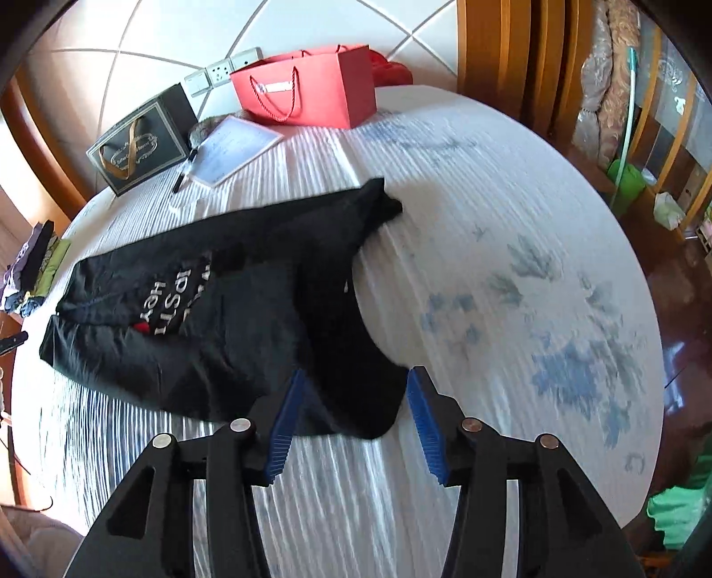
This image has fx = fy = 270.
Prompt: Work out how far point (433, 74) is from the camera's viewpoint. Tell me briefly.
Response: Point (433, 74) appears at a camera distance of 63.7 cm.

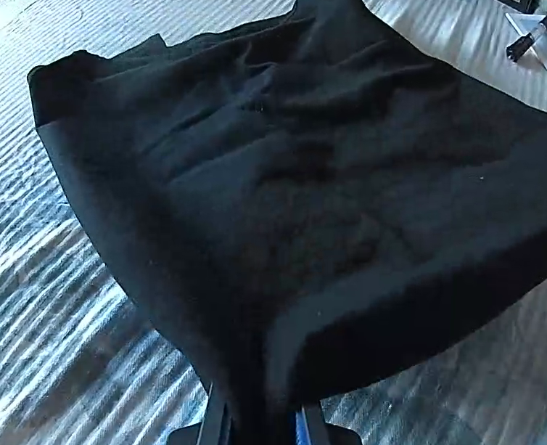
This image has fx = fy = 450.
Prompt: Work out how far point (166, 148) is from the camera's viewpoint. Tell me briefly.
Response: Point (166, 148) appears at a camera distance of 24.2 cm.

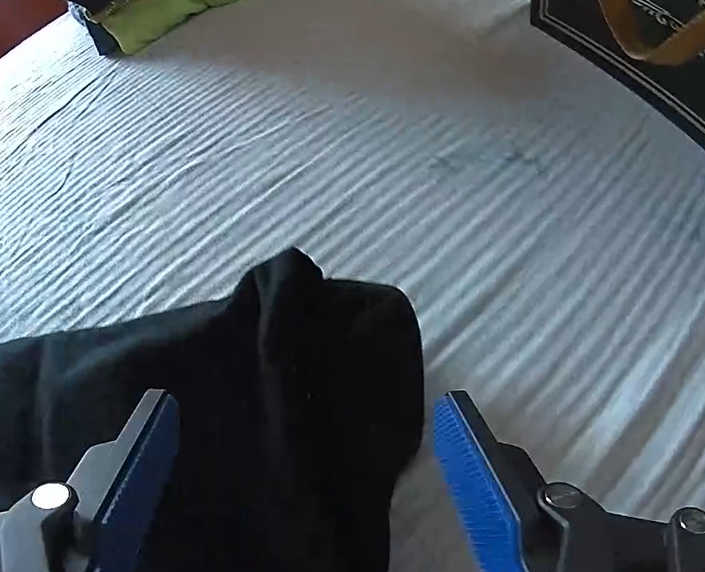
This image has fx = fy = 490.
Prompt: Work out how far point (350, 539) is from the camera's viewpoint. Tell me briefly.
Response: Point (350, 539) appears at a camera distance of 15.7 cm.

